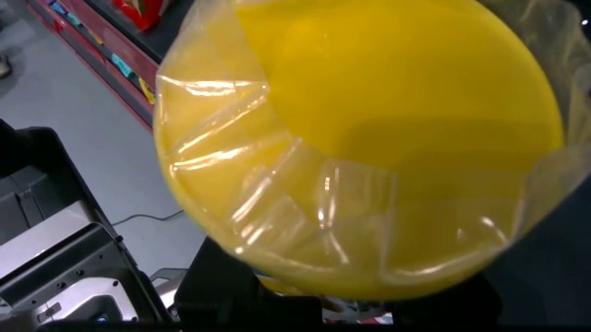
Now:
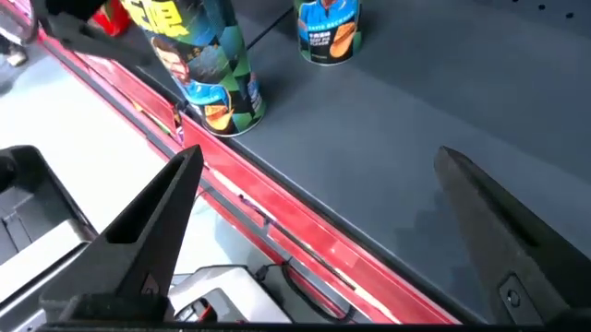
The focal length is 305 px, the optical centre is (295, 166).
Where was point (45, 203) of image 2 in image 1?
[59, 184]
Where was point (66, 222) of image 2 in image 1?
[78, 203]
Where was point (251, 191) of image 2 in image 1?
hidden
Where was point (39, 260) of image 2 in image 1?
[49, 237]
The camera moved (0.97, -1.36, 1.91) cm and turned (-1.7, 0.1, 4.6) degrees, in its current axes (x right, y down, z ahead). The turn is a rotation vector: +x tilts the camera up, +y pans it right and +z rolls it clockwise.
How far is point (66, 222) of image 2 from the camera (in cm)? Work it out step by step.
Match in image 1: (78, 203)
Lens distortion: small
With the camera's turn undone = (78, 203) rotated by (1.7, -0.1, -4.6) degrees = (81, 211)
Disparity in x = 81 − 66 = 15 px
Pixels from centre = 81 − 295 = -214 px
Depth = (focal length × move right − pixels from centre × move ahead) / disparity = (305 × 0.97 − (-214) × 1.91) / 15 = (295.85 − (-408.74)) / 15 = 704.59 / 15 = 47.0 cm
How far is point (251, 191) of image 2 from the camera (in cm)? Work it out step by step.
Match in image 1: hidden, so can't triangulate
Depth by eye ≈ 28.8 cm
